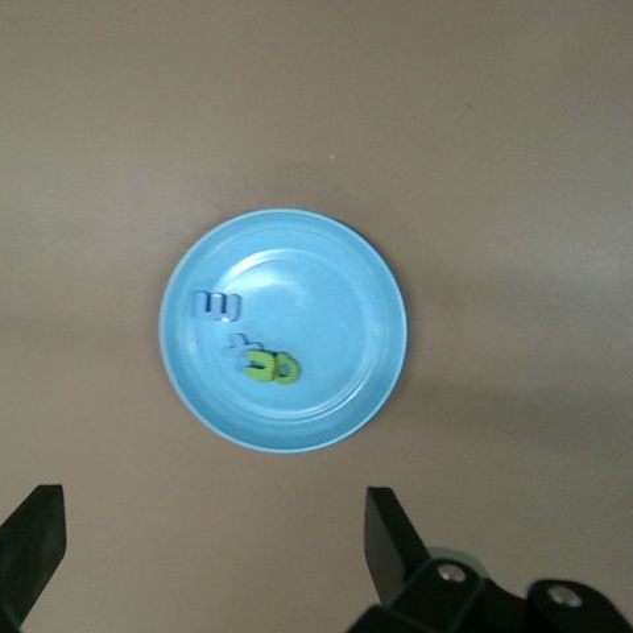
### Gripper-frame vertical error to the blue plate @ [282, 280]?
Up: 0.074 m.

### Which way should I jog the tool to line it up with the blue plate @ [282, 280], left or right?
right

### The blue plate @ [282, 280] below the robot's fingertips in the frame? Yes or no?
No.

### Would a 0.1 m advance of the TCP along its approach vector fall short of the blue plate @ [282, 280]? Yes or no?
Yes.

